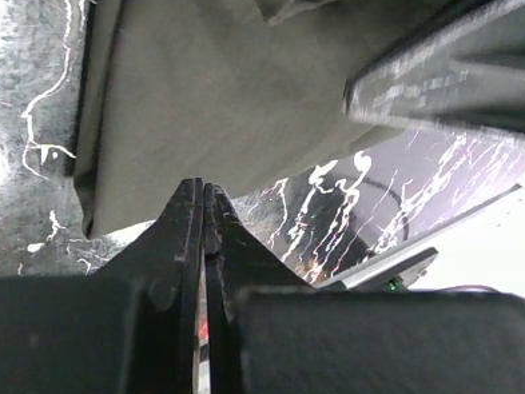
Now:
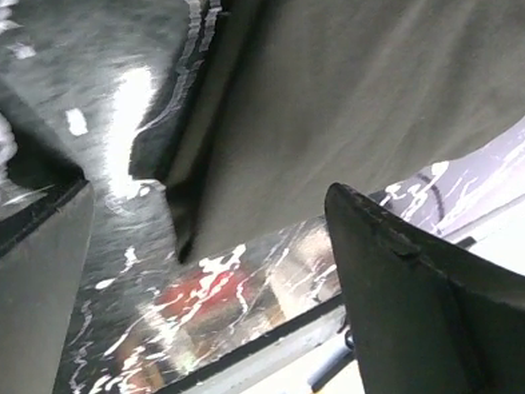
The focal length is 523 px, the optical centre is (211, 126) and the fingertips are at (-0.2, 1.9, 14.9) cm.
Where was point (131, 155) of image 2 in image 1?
[34, 120]
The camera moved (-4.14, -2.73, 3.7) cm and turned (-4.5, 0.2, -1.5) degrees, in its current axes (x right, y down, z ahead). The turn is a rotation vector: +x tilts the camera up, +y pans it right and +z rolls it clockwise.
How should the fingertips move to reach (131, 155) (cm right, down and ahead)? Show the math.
Match in image 1: (34, 120)
Lens distortion: small
With the camera's turn undone = (34, 120) rotated by (4.5, -0.2, 1.5) degrees = (32, 74)
Parallax in x = 32 - 131 = -99 px
Pixels from centre = 32 - 211 = -179 px
Depth = (focal length * move right - pixels from centre * move ahead) / parallax = (523 * (-4.14) - (-179) * 3.7) / (-99) = (-2165.22 - (-662.3)) / (-99) = -1502.92 / (-99) = 15.2 cm
Right of the camera = (x - centre x) * depth / focal length = (131 - 211) * 15.2 / 523 = -2.3 cm
Down from the camera = (y - centre y) * depth / focal length = (155 - 126) * 15.2 / 523 = 0.8 cm
Offset = (right, down, depth) - fingertips = (-2.3, 0.8, 15.2) - (-0.2, 1.9, 14.9) = (-2.1, -1.1, 0.3) cm
Would the fingertips close on that exact spot? maybe
